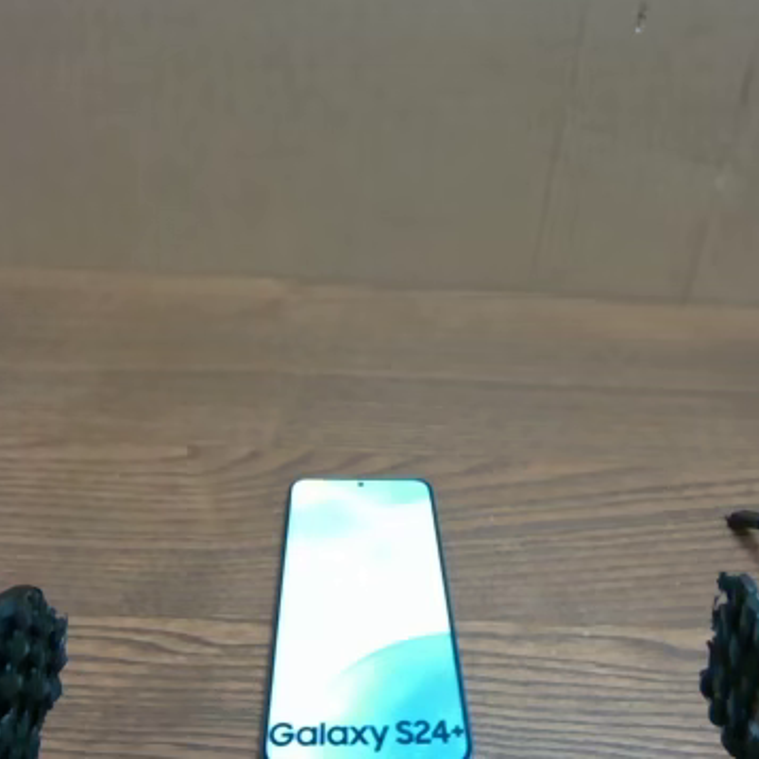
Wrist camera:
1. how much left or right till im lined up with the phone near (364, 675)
left by 1.1 cm
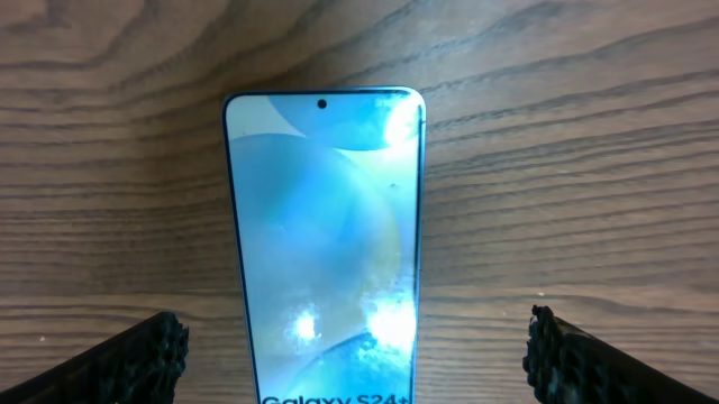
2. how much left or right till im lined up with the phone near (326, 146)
left by 1.2 cm
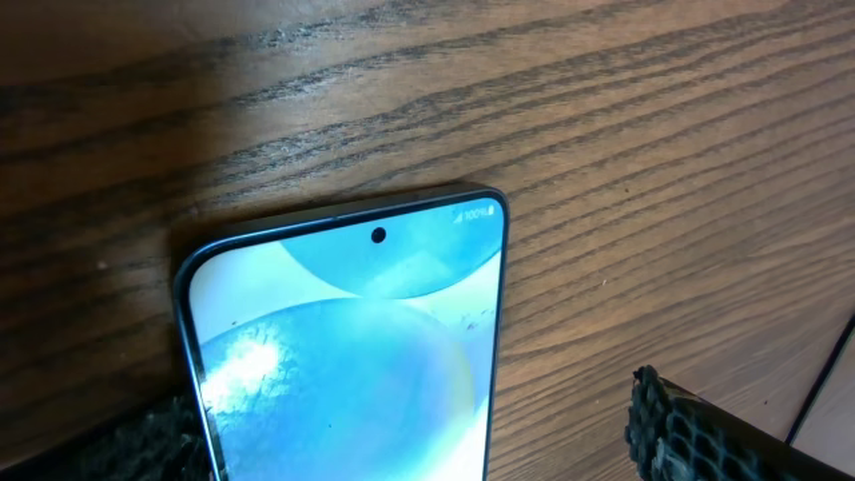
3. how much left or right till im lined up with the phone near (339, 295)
left by 1.8 cm
